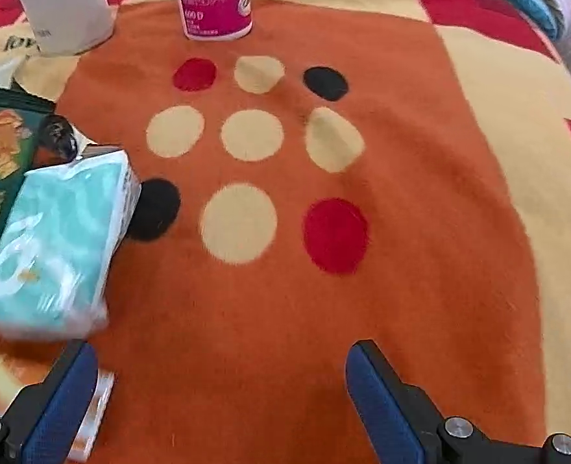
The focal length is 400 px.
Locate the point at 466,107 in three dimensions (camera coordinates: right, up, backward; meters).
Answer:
(0.107, 0.071, -0.209)

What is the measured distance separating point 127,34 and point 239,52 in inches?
3.94

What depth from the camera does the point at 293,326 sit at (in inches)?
5.43

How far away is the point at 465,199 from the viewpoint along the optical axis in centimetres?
16.4

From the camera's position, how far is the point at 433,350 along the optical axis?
0.130m

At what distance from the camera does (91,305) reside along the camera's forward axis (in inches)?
4.45

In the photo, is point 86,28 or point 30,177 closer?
point 30,177

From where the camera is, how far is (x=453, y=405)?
11.8 centimetres

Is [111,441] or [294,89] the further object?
[294,89]

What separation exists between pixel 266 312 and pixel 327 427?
1.82 inches

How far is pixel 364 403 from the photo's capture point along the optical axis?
10.1 centimetres

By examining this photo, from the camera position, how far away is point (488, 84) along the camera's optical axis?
228mm

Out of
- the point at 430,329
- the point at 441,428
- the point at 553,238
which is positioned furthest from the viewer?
the point at 553,238

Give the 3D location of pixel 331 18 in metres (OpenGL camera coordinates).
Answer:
(0.040, 0.160, -0.271)

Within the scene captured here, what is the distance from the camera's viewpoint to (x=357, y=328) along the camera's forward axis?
5.37 inches

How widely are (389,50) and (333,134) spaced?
0.339 ft

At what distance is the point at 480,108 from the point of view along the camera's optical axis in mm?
210

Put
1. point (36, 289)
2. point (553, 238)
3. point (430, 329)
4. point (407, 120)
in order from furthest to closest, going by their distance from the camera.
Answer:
point (407, 120) > point (553, 238) > point (430, 329) > point (36, 289)

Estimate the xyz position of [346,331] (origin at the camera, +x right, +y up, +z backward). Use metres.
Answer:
(0.022, -0.034, -0.136)

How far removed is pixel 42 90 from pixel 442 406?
0.286 meters

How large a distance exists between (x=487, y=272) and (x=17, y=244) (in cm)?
18.1

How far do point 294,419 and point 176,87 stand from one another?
18.8cm

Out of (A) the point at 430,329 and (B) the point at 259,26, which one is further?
(B) the point at 259,26
